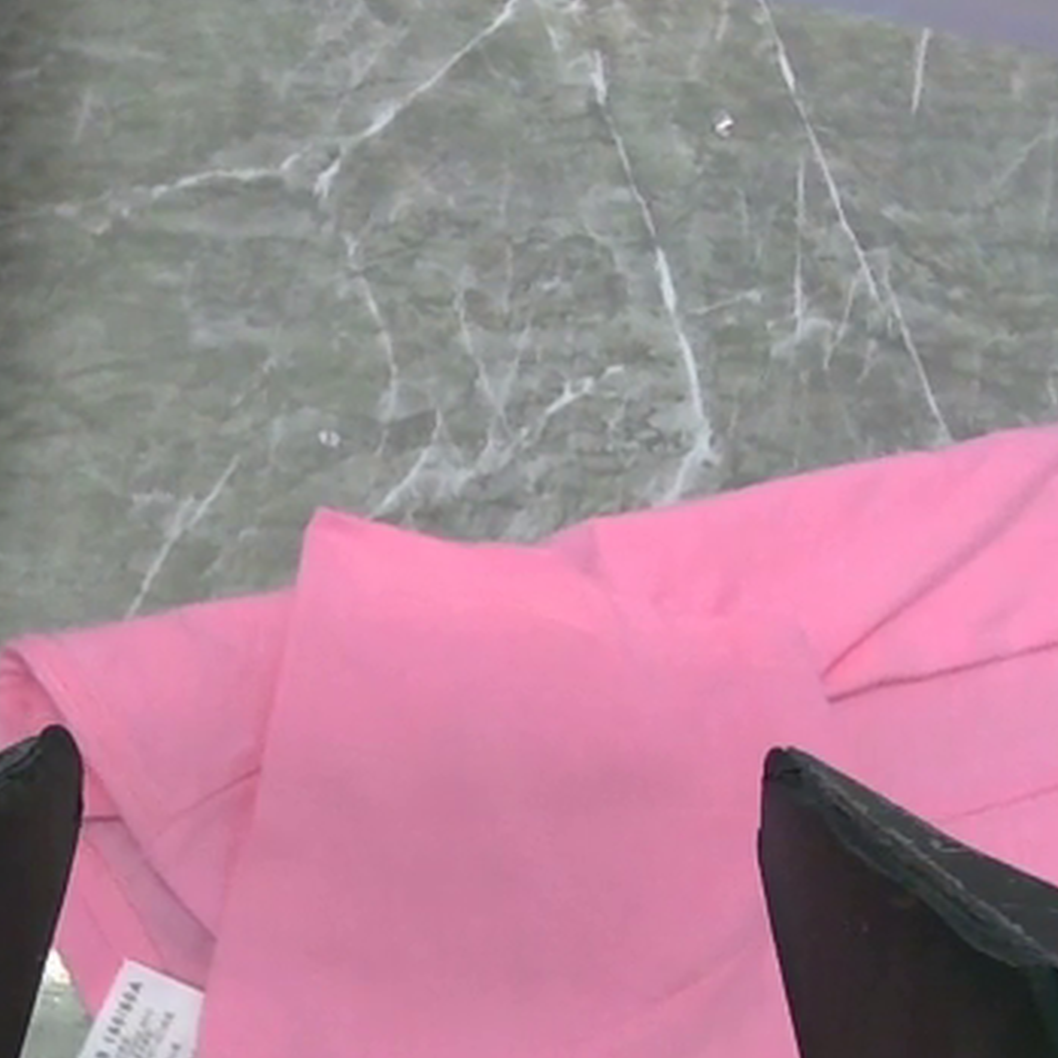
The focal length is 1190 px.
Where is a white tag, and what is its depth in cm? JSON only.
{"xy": [140, 1044], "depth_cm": 32.9}
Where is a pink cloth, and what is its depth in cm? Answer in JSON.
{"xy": [422, 804], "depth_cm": 37.0}
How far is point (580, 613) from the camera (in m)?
0.41
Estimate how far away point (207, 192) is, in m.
0.45
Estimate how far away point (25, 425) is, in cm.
39.9
